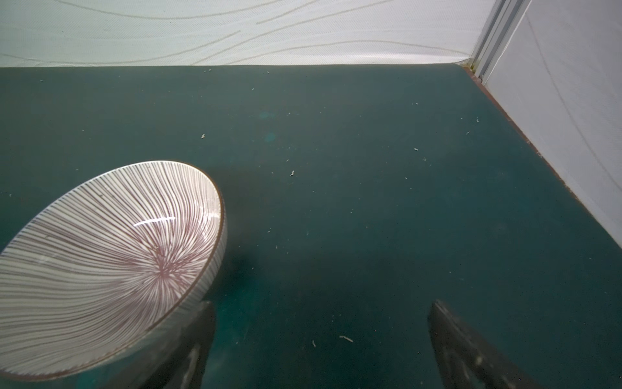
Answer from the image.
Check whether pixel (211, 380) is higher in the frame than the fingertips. no
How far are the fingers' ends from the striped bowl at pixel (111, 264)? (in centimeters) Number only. 14.7
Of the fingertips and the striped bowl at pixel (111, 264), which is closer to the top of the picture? the striped bowl at pixel (111, 264)
